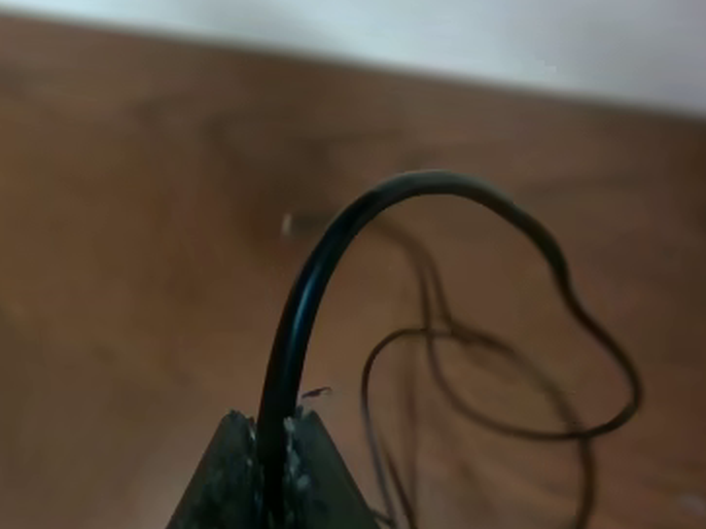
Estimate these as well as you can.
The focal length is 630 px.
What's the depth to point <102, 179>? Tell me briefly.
Point <102, 179> sits 63.5 cm from the camera.
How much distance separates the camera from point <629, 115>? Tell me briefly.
The depth of point <629, 115> is 57.8 cm.
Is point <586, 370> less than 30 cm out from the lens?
no
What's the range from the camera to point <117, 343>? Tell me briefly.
Point <117, 343> lies at roughly 57.0 cm from the camera.
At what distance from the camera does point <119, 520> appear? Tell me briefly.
The distance between the lens and point <119, 520> is 51.6 cm.
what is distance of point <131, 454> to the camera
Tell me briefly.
From the lens, point <131, 454> is about 53.4 cm away.
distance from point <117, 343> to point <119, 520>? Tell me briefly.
The Euclidean distance from point <117, 343> to point <119, 520> measures 15.4 cm.
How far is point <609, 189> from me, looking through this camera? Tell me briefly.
The camera sees point <609, 189> at a depth of 55.8 cm.
